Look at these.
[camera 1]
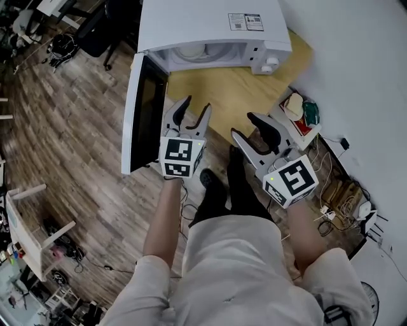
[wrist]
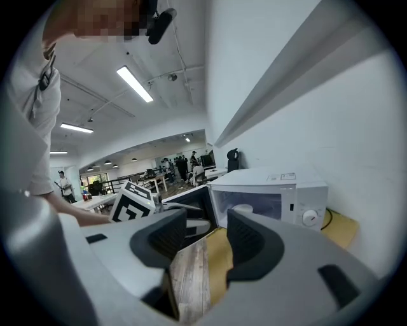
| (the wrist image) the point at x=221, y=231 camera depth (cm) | 42.7 |
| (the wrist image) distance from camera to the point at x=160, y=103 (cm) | 300.9 |
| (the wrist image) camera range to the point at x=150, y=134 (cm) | 325.7 |
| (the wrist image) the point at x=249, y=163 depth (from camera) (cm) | 121.9 |
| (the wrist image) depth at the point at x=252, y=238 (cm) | 6.3 |
